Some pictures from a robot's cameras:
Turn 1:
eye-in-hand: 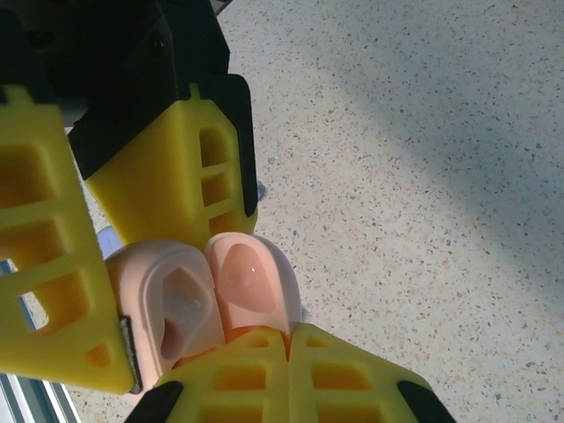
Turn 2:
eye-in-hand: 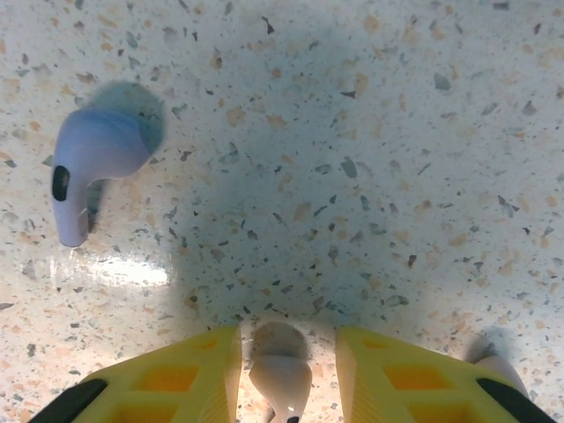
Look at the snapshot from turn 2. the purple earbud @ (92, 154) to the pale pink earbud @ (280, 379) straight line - 67 mm
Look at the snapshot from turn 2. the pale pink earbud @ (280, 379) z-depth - 87 mm
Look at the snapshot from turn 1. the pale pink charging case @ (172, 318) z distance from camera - 78 mm
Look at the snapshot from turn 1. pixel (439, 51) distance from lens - 310 mm
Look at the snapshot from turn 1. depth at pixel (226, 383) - 70 mm
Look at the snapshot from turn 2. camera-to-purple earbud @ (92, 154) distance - 65 mm
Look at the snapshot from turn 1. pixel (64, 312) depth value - 65 mm
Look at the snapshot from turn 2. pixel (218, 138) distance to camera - 76 mm
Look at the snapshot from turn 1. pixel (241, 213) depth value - 99 mm
